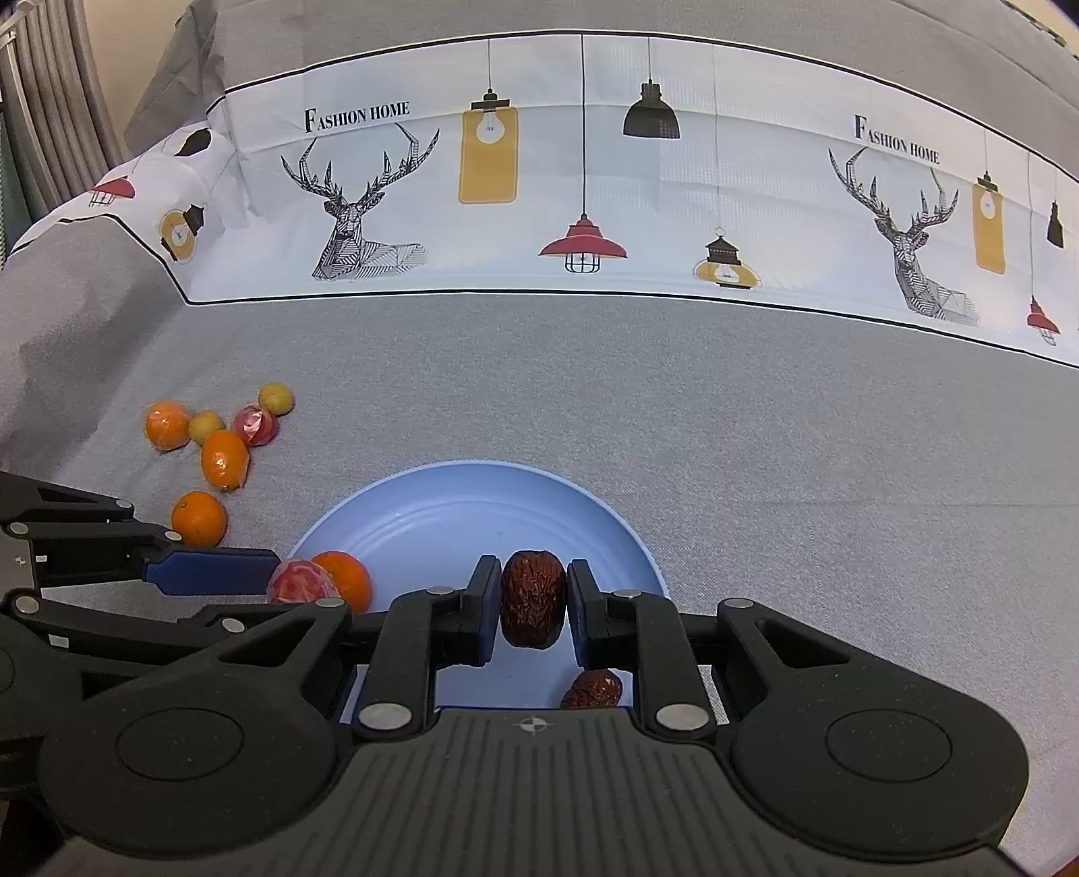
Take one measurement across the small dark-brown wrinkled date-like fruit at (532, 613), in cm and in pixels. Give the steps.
Physical span ≈ 2.7 cm
Edges: (531, 647), (535, 551)
Span in the image = √((535 - 531)² + (647 - 551)²) = 96 px
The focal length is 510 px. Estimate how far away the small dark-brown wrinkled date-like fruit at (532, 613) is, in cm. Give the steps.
Depth = focal length × physical span / span in the image = 510 × 2.7 / 96 = 14.3 cm
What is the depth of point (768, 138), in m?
0.410
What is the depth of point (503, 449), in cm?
31.5
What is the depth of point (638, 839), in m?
0.038
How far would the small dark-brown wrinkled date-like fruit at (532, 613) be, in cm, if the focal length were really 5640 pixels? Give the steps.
Depth = focal length × physical span / span in the image = 5640 × 2.7 / 96 = 158.6 cm
